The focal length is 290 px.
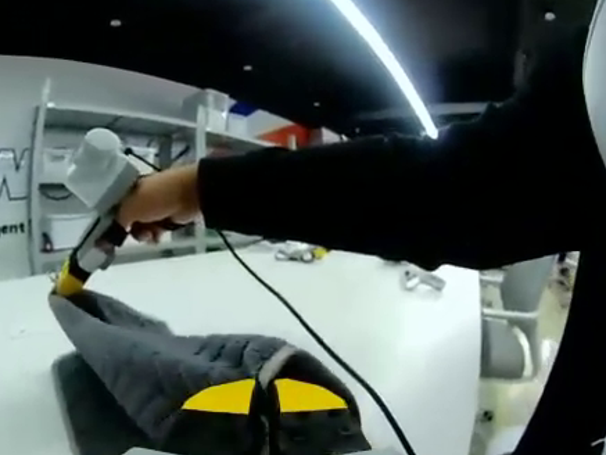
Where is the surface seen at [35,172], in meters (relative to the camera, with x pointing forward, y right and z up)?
(1.318, -1.733, 0.417)

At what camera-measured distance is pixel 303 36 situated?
2.66 meters

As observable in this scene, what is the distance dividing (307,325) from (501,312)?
0.58m

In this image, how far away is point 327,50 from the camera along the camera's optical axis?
296.0 centimetres

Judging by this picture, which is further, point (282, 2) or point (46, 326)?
point (282, 2)

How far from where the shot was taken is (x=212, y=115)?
8.963 ft

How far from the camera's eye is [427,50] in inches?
114.10

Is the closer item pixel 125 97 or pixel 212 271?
pixel 212 271

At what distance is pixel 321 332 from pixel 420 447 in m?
0.29

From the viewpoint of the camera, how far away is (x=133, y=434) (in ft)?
0.56

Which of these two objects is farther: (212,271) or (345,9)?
(345,9)

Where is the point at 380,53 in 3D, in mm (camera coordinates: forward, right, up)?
(2592, 857, 1792)

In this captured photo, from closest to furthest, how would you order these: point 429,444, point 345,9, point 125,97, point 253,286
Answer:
point 429,444, point 253,286, point 345,9, point 125,97

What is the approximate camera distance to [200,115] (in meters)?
2.53

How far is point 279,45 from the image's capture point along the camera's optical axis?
2.79m

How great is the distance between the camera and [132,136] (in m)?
2.44

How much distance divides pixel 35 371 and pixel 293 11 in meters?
3.01

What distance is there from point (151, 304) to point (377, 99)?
4615 millimetres

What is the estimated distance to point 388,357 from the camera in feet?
1.19

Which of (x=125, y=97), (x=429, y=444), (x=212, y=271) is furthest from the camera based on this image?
(x=125, y=97)

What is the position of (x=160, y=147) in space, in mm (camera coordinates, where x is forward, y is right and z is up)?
(2749, -1464, 867)

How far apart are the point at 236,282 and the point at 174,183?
0.56 meters

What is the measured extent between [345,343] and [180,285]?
1.690 ft
